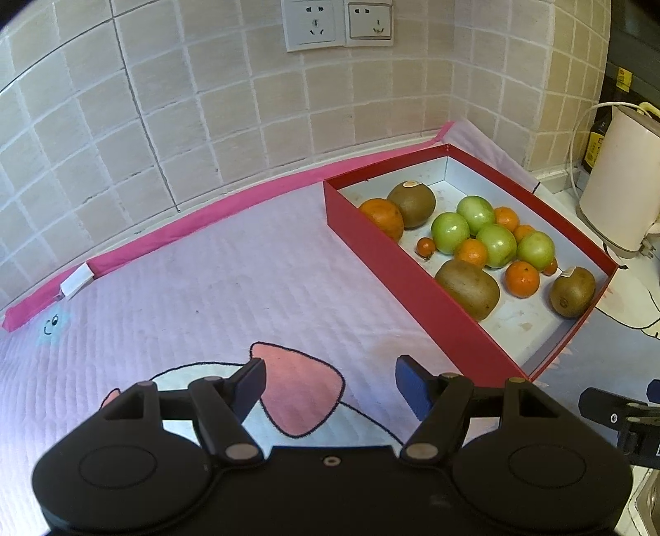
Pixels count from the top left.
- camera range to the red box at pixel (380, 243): 29.6 cm
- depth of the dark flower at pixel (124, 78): Dark flower not found
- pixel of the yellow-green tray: No yellow-green tray in view
